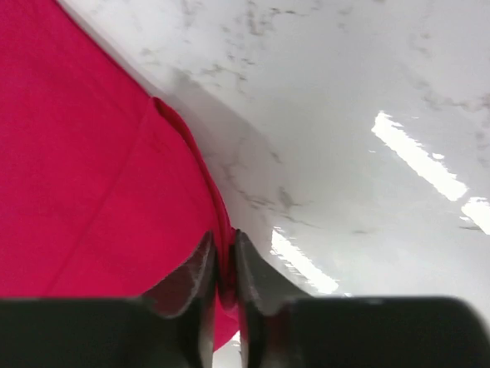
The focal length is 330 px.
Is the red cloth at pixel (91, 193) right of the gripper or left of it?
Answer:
left
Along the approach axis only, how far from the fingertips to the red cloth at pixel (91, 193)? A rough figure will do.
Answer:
around 5 cm
